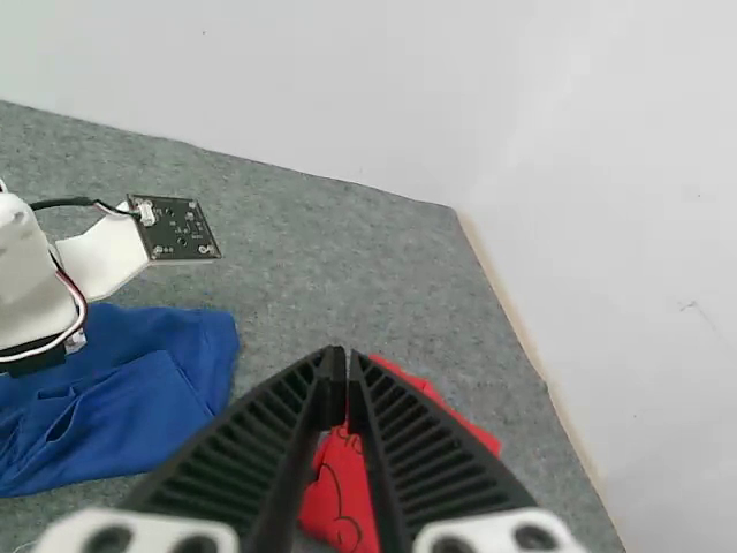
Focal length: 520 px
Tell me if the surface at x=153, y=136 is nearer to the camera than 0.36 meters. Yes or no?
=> no
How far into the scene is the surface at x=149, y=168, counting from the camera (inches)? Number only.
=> 20
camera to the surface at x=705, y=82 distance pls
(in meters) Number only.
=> 0.45
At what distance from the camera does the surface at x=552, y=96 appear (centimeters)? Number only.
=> 59
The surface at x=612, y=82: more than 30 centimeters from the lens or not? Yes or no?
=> yes
